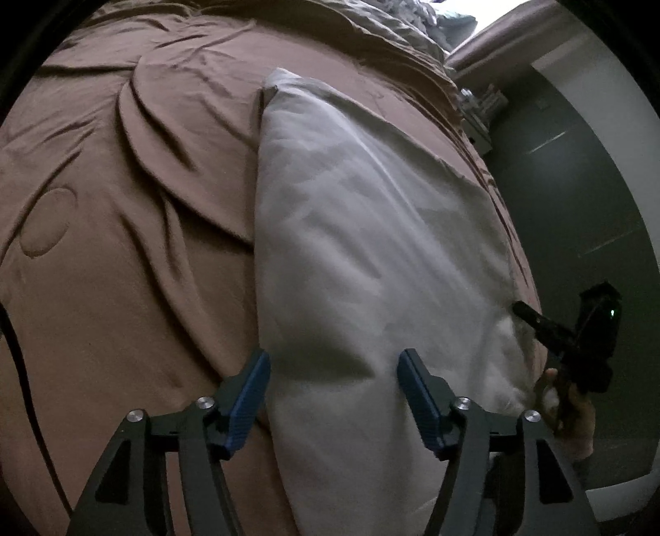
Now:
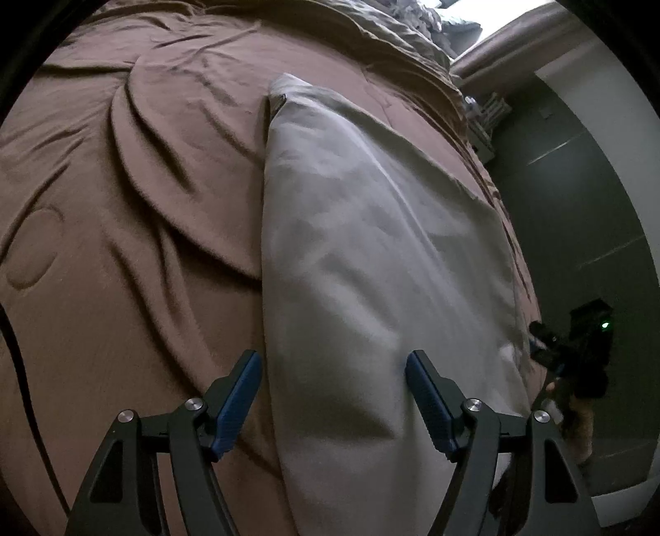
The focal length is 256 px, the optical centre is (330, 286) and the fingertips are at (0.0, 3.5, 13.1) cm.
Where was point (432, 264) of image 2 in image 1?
[417, 232]
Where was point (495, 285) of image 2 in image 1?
[488, 258]
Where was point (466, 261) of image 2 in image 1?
[452, 234]
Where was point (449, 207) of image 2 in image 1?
[435, 184]
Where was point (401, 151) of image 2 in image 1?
[386, 133]
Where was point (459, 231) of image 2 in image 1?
[446, 206]
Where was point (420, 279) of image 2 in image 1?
[405, 244]
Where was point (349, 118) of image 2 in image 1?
[334, 105]
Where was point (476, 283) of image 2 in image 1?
[467, 255]
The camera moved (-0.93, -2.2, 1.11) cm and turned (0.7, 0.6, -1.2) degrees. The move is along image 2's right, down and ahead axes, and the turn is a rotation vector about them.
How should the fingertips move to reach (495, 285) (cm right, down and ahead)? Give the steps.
In image 1: (488, 258)
Lens distortion: too large to triangulate
Depth by eye ≈ 21.1 cm
Right of the camera ≈ 15.9 cm
Down from the camera ≈ 0.0 cm
From the fingertips = (right, down, depth) - fingertips = (15.9, 0.0, 21.1) - (0.0, 3.5, 13.1) = (15.9, -3.5, 8.0) cm
Is that point where the fingertips would close? no
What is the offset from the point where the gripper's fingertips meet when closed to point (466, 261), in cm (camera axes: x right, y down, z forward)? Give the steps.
In image 1: (452, 234)
Lens distortion: too large to triangulate
Depth by eye ≈ 20.1 cm
Right of the camera ≈ 11.9 cm
Down from the camera ≈ -2.2 cm
From the fingertips = (right, down, depth) - fingertips = (11.9, -2.2, 20.1) - (0.0, 3.5, 13.1) = (11.9, -5.7, 7.0) cm
Is that point where the fingertips would close? no
